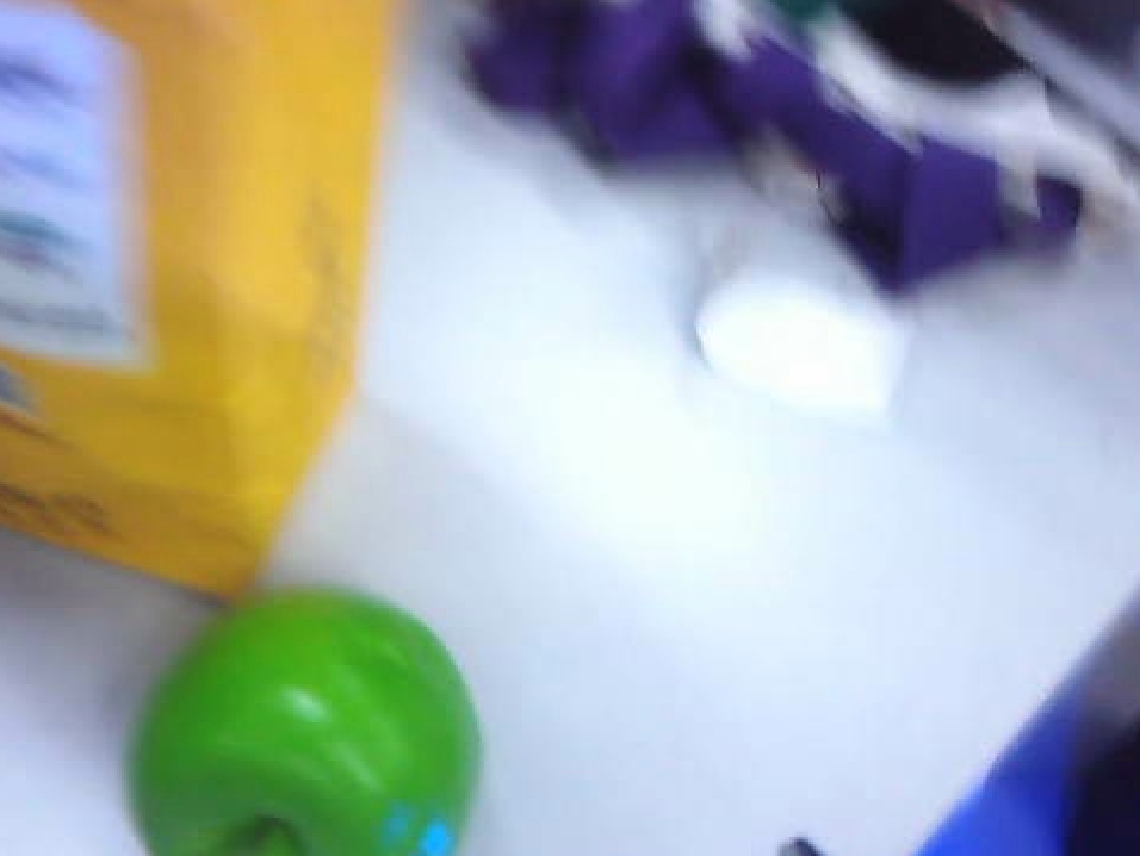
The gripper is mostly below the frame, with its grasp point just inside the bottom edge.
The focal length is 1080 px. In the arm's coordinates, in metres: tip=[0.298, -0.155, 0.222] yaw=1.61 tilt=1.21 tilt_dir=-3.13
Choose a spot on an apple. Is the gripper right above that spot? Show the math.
Apple: pixel (306, 761)
Spot straight below the gripper: below the image
Gap right in the image ≈ -0.016 m
Gap up in the image ≈ 0.059 m
Image right, in the arm's axes = (cos(yaw), sin(yaw)) = (cos(1.61), sin(1.61)) = (-0.039, 0.999)
Image up, in the arm's axes = (-sin(yaw), cos(yaw)) = (-0.999, -0.039)
Move = gap right * image right + gap up * image up = -0.016 * (-0.039, 0.999) + 0.059 * (-0.999, -0.039) = (-0.058, -0.018) m
New position = tip + move = (0.298, -0.155) + (-0.058, -0.018) = (0.240, -0.173) m
Distance to move = sqrt((-0.058)^2 + (-0.018)^2) = 0.061 m
Lined up (within 0.02 m)? 0.061 >= 0.02, so no
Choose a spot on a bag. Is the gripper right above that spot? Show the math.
Bag: pixel (44, 180)
Spot straight below the gripper: below the image
Gap right in the image ≈ -0.066 m
Gap up in the image ≈ 0.125 m
Image right, in the arm's axes = (cos(yaw), sin(yaw)) = (cos(1.61), sin(1.61)) = (-0.039, 0.999)
Image up, in the arm's axes = (-sin(yaw), cos(yaw)) = (-0.999, -0.039)
Move = gap right * image right + gap up * image up = -0.066 * (-0.039, 0.999) + 0.125 * (-0.999, -0.039) = (-0.122, -0.071) m
New position = tip + move = (0.298, -0.155) + (-0.122, -0.071) = (0.176, -0.226) m
Distance to move = sqrt((-0.122)^2 + (-0.071)^2) = 0.141 m
Lined up (within 0.02 m)? 0.141 >= 0.02, so no
